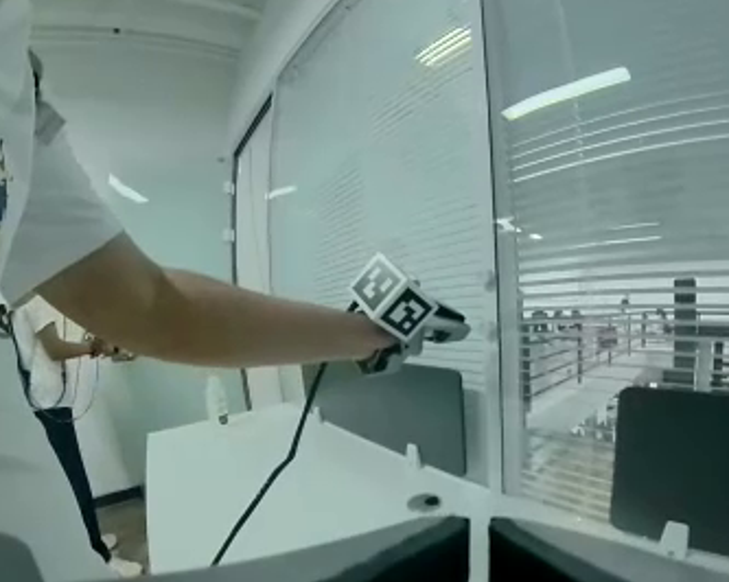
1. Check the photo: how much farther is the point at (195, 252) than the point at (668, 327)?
The gap is 87 inches.
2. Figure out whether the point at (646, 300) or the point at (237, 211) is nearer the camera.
Looks like the point at (646, 300).
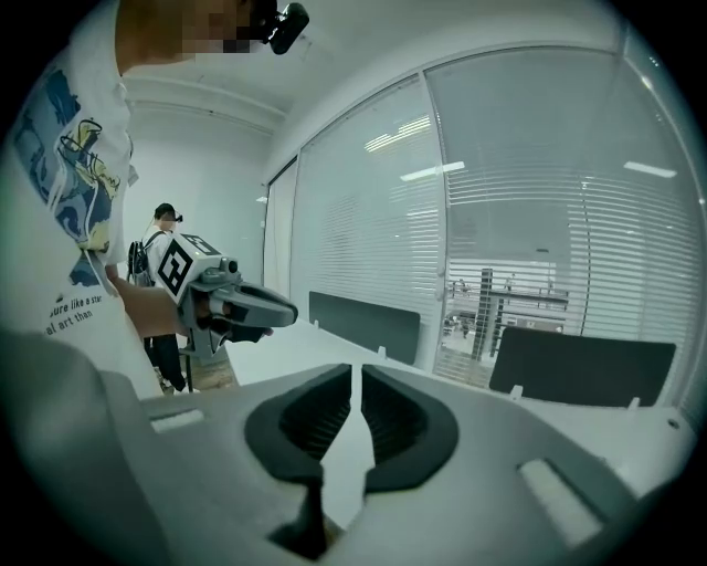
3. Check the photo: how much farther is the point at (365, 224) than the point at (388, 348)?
The gap is 5 inches.
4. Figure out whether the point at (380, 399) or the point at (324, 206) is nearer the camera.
Looks like the point at (380, 399).
